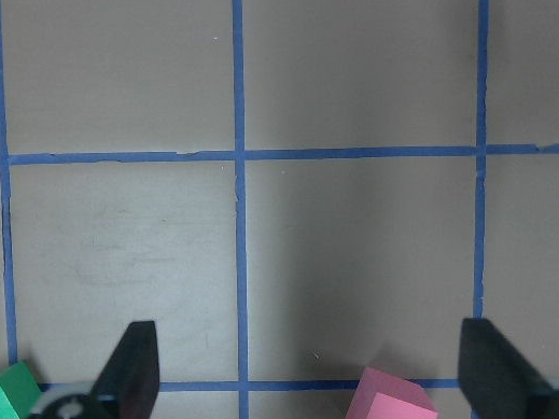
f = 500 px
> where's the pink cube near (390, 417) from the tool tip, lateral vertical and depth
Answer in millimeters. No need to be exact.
91 to the right; 211 down; 265 forward
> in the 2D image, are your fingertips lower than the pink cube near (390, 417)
no
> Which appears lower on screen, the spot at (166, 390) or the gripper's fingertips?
the spot at (166, 390)
